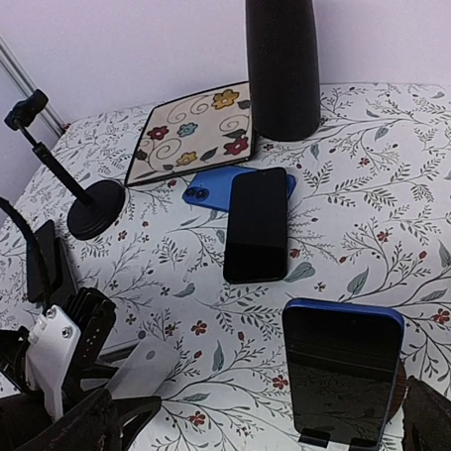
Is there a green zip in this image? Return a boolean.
false
Point to the black cylinder. Answer N/A if you can't see it.
(282, 69)
Where in the image do you see a blue phone, and how far from the camera (in millimetres)? Answer N/A if you can't see it.
(203, 188), 447 millimetres
